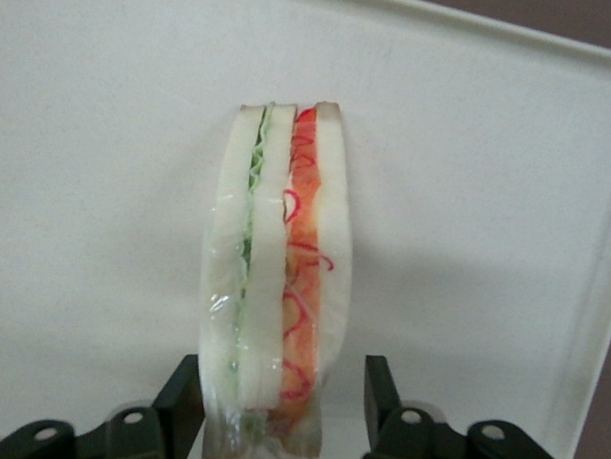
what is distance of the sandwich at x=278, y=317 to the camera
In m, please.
0.134 m.

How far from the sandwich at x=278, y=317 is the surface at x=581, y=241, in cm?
18.0 cm.

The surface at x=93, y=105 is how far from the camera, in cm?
20.6 cm.

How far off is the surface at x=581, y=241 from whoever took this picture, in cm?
22.7 cm.

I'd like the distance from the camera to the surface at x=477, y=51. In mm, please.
209 mm.

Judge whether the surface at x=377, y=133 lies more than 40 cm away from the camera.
Nope.

